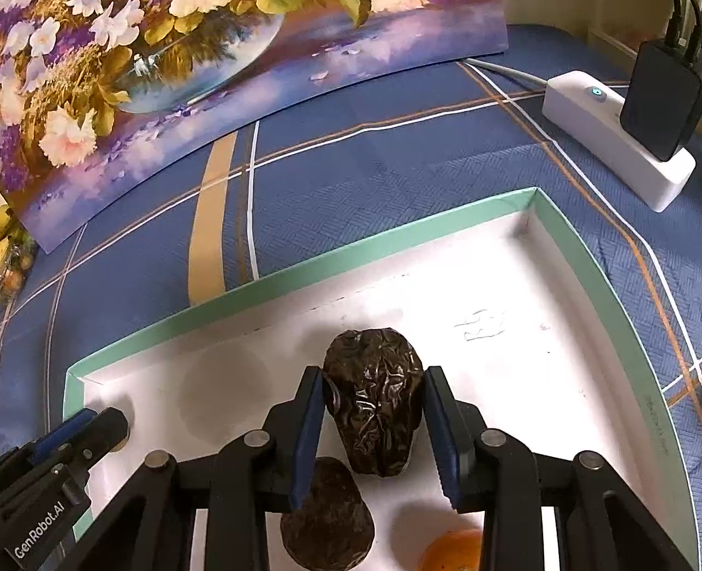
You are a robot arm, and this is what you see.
i need the depth for the wrinkled dark-brown fruit @ 374,408
Answer: 0.101 m
Work out how far the spot at 565,384 is from the wrinkled dark-brown fruit @ 374,408.
Answer: 0.082 m
Let me know the depth of the floral painting @ 197,28.
Answer: 0.193 m
Report the depth value at the spot at 559,350.
Answer: 0.120 m
